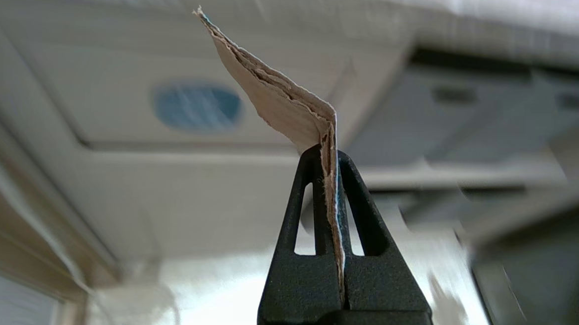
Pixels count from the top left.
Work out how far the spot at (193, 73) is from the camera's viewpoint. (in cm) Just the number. 32.9
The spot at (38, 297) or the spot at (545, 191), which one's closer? spot at (38, 297)
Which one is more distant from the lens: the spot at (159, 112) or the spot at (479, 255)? spot at (479, 255)
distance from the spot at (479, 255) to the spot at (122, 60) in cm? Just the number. 126.1
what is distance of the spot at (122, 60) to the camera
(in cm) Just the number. 29.9
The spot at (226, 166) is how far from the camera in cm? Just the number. 50.9
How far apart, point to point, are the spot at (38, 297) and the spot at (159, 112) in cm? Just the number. 52.4
